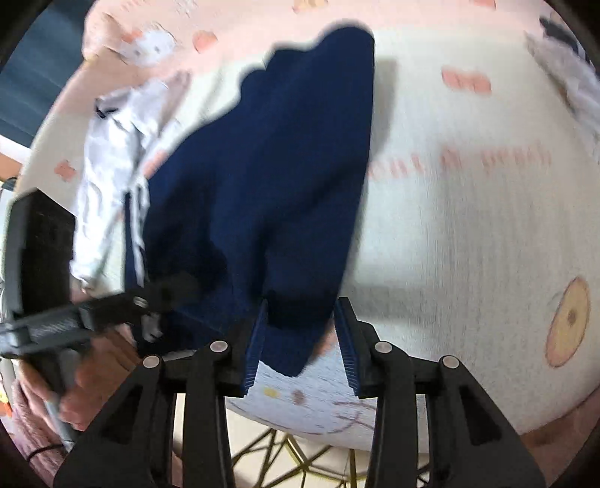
Input: Depth estimate for the point at 275,279, please. Measure in mm.
Output: 128
Input: So how far away from us is the white garment at 108,187 in this picture, in mm?
Output: 269
Input: distance from camera to the point at 326,356, in mm?
Output: 125
